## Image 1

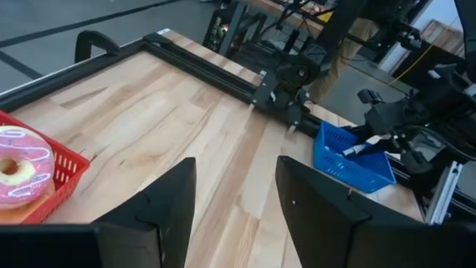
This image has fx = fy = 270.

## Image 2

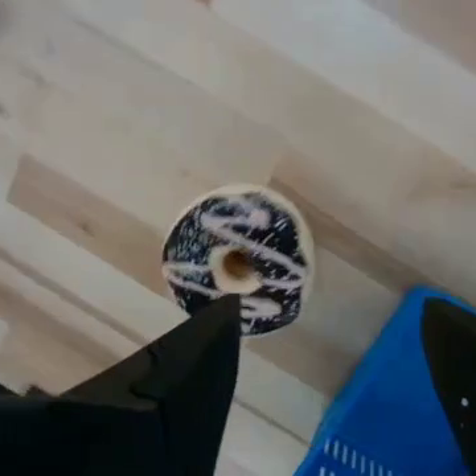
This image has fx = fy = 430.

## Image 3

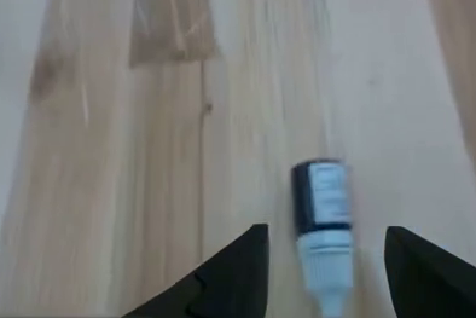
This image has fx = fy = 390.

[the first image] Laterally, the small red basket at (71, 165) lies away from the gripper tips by 18.3 centimetres left.
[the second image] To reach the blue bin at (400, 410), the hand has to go right.
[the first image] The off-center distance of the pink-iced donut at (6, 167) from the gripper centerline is 21.6 centimetres left.
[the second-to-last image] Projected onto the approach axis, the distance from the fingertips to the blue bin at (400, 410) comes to 13.9 centimetres.
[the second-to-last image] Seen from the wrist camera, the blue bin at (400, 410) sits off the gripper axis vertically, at 15.6 centimetres down.
